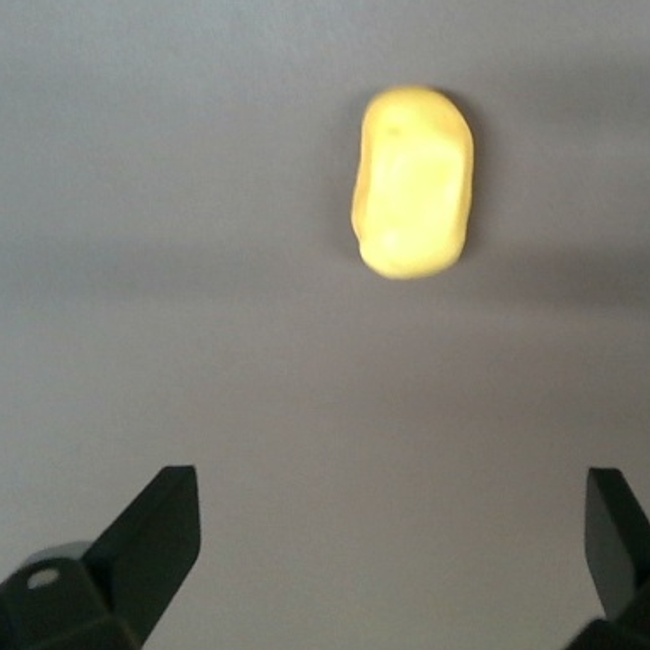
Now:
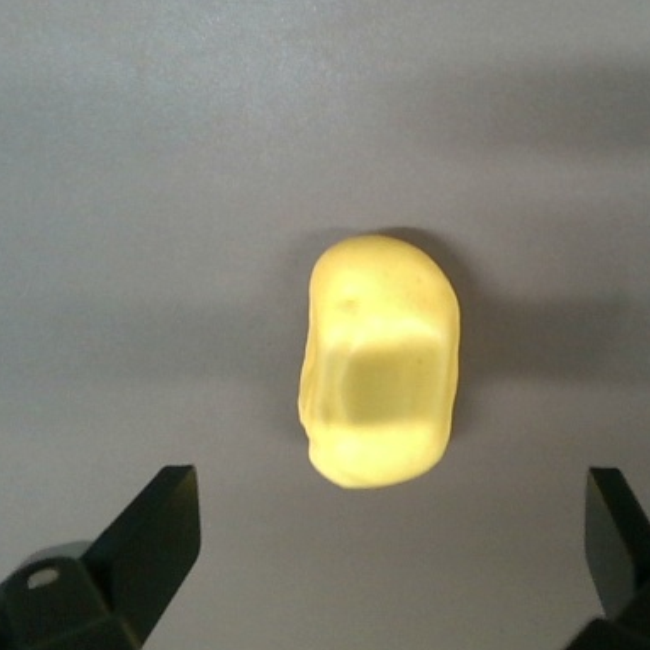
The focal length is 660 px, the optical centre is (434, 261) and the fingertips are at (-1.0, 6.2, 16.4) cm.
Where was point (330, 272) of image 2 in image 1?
[380, 108]
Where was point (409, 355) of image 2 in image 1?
[438, 165]
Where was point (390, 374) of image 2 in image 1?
[423, 180]
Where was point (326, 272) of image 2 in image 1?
[377, 108]
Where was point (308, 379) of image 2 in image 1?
[360, 193]
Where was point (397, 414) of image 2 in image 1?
[427, 211]
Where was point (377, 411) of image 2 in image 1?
[412, 209]
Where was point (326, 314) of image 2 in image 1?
[377, 138]
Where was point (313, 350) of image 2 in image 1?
[365, 169]
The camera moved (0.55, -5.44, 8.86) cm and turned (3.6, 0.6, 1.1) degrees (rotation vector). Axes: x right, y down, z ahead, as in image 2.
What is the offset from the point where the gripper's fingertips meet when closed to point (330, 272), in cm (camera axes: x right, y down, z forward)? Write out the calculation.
Match in image 1: (380, 108)
Lens distortion: small
With the camera's turn undone = (380, 108) rotated by (-3.6, -0.6, -1.1) degrees = (371, 152)
Shift in y = 152 - 272 = -120 px
Pixels from centre = 152 - 261 = -109 px
Depth = (focal length * move down - pixels from centre * move ahead) / shift = (660 * (-5.44) - (-109) * 8.86) / (-120) = (-3590.4 - (-965.74)) / (-120) = -2624.66 / (-120) = 21.9 cm
Right of the camera = (x - centre x) * depth / focal length = (330 - 434) * 21.9 / 660 = -3.5 cm
Down from the camera = (y - centre y) * depth / focal length = (272 - 261) * 21.9 / 660 = 0.4 cm
From the fingertips = (right, down, depth) - fingertips = (-3.5, 0.4, 21.9) - (-1.0, 6.2, 16.4) = (-2.5, -5.8, 5.5) cm
Between the fingers? no
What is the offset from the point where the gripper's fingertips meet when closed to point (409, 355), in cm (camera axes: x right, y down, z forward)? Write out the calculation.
Match in image 1: (438, 165)
Lens distortion: small
With the camera's turn undone = (438, 165) rotated by (-3.6, -0.6, -1.1) degrees = (430, 207)
Shift in y = 207 - 355 = -148 px
Pixels from centre = 207 - 261 = -54 px
Depth = (focal length * move down - pixels from centre * move ahead) / shift = (660 * (-5.44) - (-54) * 8.86) / (-148) = (-3590.4 - (-478.44)) / (-148) = -3111.96 / (-148) = 21.0 cm
Right of the camera = (x - centre x) * depth / focal length = (409 - 434) * 21.0 / 660 = -0.8 cm
Down from the camera = (y - centre y) * depth / focal length = (355 - 261) * 21.0 / 660 = 3.0 cm
From the fingertips = (right, down, depth) - fingertips = (-0.8, 3.0, 21.0) - (-1.0, 6.2, 16.4) = (0.2, -3.2, 4.6) cm
Between the fingers? no
